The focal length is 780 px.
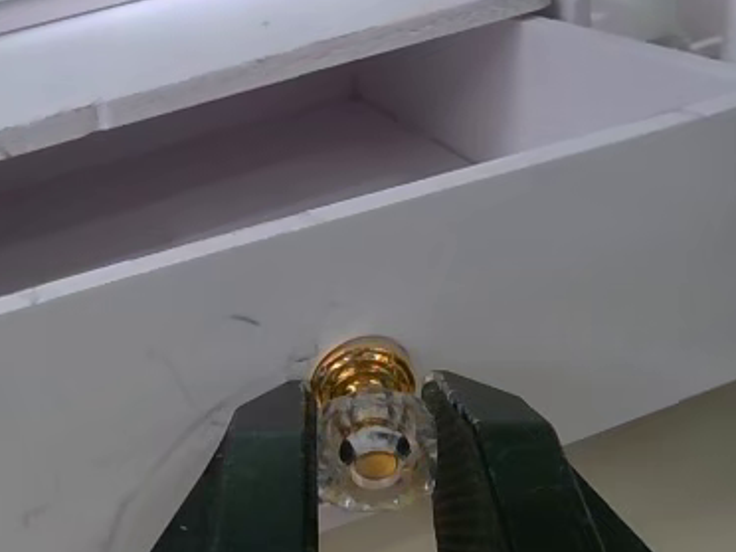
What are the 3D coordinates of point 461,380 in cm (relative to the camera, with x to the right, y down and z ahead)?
(1.1, 1.2, 9.2)

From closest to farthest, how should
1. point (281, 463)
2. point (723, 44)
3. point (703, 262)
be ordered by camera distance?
point (281, 463), point (703, 262), point (723, 44)

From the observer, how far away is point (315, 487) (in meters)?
0.070

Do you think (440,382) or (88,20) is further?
(88,20)

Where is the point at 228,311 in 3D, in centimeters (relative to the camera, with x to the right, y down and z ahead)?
(-1.7, 0.4, 9.2)

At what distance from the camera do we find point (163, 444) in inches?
3.75

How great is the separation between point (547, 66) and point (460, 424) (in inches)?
4.41

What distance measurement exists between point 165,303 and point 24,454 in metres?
0.028

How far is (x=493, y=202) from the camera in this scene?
9.8 cm

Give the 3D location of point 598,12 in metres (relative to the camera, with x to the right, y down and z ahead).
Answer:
(0.056, -0.064, 0.202)

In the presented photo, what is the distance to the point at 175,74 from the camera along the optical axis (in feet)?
0.501

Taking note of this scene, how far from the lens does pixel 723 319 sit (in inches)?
4.86

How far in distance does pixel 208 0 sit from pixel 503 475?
199 mm

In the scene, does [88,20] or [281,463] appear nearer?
[281,463]

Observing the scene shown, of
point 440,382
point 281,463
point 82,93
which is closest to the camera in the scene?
point 281,463

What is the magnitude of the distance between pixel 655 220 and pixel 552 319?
0.020 meters

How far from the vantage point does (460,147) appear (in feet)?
0.722

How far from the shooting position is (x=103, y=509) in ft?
0.328

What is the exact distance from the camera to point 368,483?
90mm

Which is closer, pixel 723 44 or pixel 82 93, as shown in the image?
pixel 82 93

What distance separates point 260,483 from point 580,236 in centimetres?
5.8

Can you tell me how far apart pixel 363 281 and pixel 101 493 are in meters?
0.045

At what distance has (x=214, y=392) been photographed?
0.314 feet
